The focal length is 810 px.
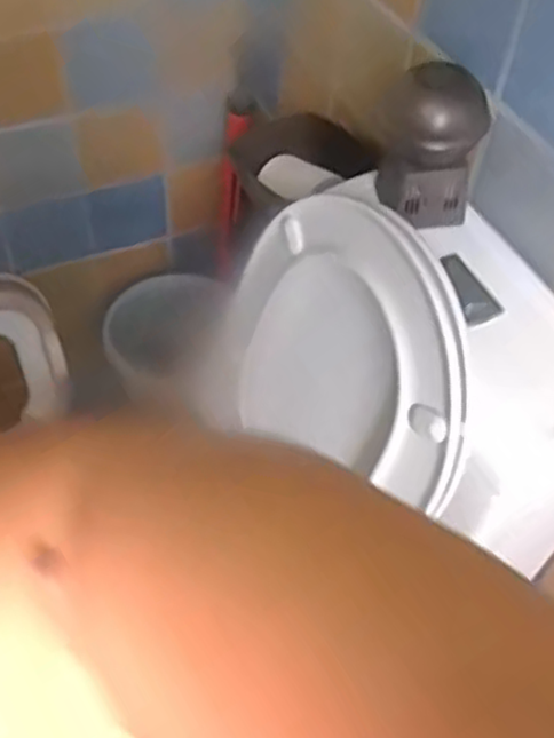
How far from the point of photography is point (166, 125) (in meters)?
1.292

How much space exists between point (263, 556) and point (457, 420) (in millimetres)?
542

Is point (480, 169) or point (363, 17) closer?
point (480, 169)

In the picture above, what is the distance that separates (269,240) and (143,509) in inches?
28.14

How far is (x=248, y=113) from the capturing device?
1.215m

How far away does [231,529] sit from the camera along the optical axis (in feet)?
0.541

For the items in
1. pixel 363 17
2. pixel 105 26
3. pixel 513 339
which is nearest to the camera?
pixel 513 339

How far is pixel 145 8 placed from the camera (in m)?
1.169

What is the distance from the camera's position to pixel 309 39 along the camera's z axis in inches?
43.33

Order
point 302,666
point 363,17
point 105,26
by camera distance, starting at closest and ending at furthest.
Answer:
point 302,666 → point 363,17 → point 105,26

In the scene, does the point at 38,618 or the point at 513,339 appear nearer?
the point at 38,618

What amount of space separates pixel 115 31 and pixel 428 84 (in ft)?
2.048

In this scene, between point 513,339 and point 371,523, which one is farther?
point 513,339

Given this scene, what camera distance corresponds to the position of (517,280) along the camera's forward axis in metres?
0.790

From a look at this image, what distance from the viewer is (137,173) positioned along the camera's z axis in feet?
4.393

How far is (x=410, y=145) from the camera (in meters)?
0.754

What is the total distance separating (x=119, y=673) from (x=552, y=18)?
67.8cm

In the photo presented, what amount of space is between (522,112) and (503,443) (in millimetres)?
303

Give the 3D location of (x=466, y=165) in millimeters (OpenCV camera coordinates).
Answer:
(178, -193, 781)

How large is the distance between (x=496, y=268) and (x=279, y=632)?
0.686 metres

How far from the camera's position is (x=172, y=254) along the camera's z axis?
4.827 ft

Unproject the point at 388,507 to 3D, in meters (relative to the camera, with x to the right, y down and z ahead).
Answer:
(0.022, 0.027, 0.161)

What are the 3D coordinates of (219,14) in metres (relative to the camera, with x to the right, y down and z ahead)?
(-0.088, -0.532, 1.208)
